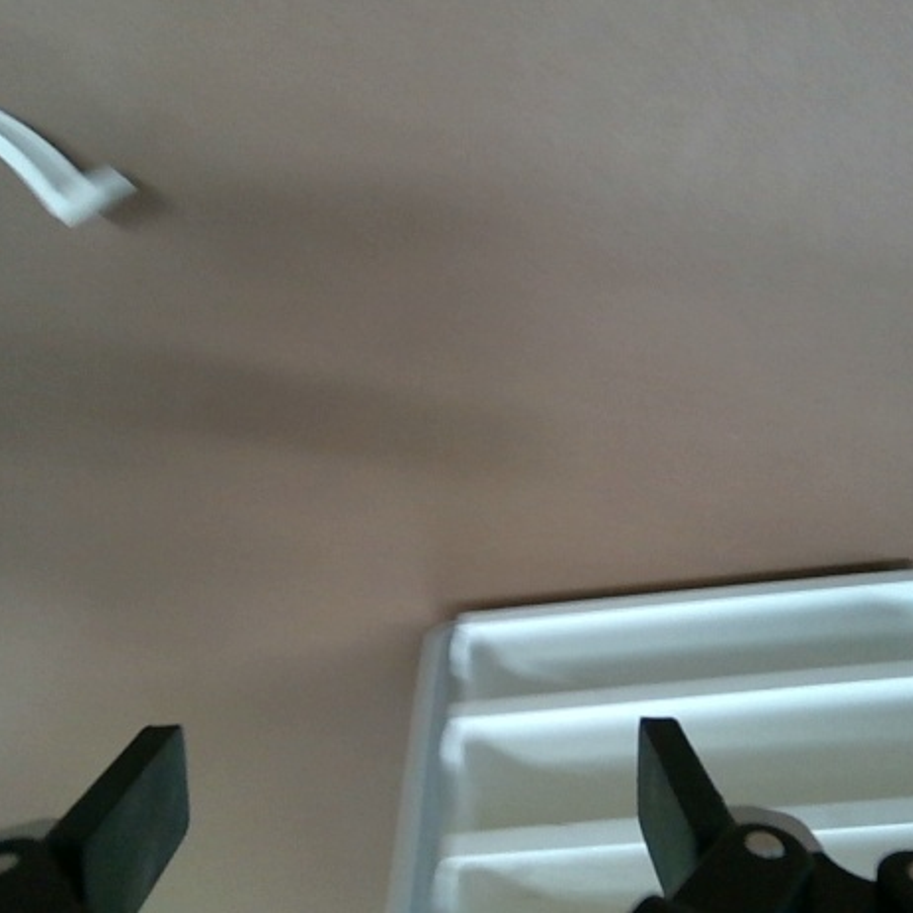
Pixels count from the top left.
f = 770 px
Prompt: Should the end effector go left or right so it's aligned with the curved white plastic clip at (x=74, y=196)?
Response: Left

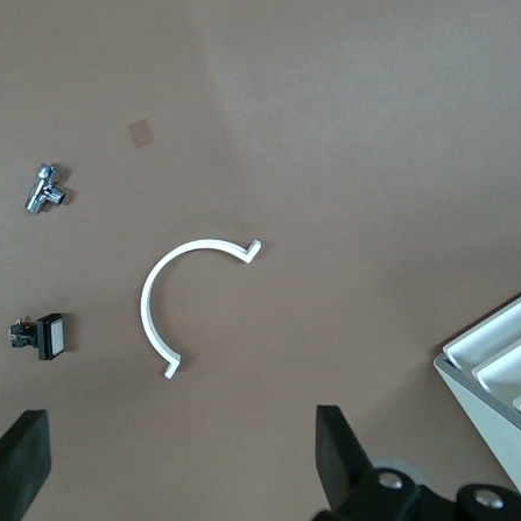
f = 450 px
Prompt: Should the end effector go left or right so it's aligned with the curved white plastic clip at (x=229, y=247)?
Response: Right

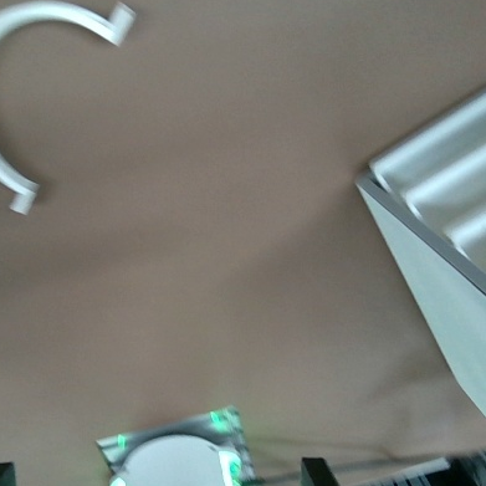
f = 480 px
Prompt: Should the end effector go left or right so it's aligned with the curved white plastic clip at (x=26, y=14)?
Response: Left

